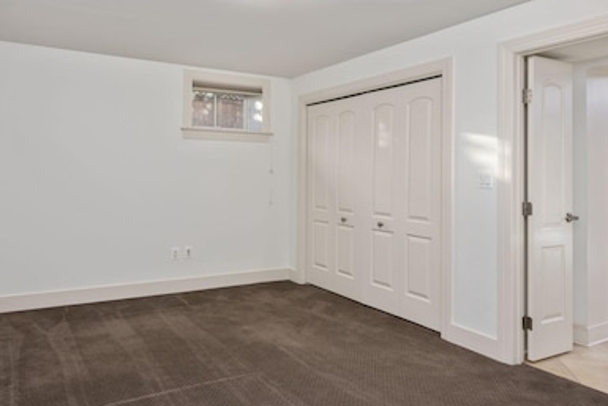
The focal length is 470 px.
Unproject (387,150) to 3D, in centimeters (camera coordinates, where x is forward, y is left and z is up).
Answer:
(438, -74, 49)

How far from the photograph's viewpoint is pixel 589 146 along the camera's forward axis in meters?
3.89

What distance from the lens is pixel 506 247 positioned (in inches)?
133

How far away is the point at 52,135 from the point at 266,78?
94.6 inches

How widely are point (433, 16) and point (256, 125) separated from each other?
2521 mm

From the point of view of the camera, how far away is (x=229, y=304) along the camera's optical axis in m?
4.54

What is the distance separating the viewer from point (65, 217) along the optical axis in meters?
4.22

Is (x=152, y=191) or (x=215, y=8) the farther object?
(x=152, y=191)

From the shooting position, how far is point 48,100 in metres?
4.05

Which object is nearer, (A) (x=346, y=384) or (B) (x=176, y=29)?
(A) (x=346, y=384)

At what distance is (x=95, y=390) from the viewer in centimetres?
268

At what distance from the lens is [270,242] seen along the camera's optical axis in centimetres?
553

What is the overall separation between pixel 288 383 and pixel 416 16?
2.63 meters

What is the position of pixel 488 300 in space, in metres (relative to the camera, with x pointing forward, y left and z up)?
(3.54, -1.27, -0.67)

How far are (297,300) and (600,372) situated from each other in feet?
7.90

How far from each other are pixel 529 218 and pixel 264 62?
2774 millimetres

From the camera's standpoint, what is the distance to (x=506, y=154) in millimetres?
3367

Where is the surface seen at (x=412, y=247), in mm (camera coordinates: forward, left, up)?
(4198, -903, -358)

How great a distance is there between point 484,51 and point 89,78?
11.3 feet

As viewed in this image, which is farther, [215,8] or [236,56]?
[236,56]

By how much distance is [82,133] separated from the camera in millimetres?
4255

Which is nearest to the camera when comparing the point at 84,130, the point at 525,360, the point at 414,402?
the point at 414,402

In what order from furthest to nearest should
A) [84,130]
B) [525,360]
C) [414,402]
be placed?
[84,130] → [525,360] → [414,402]
